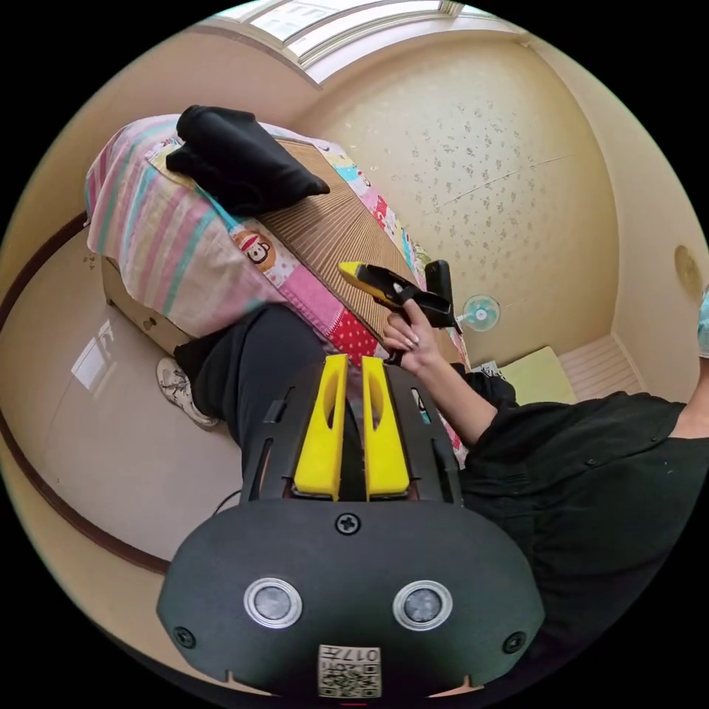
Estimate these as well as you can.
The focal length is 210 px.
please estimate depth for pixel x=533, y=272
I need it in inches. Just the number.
72.4
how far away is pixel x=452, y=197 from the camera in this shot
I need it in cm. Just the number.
146.3
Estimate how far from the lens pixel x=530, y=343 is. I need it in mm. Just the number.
2645
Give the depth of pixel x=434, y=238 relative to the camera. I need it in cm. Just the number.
182.7
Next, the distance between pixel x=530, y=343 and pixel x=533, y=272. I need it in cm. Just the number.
128.0
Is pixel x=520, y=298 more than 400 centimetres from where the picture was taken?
No
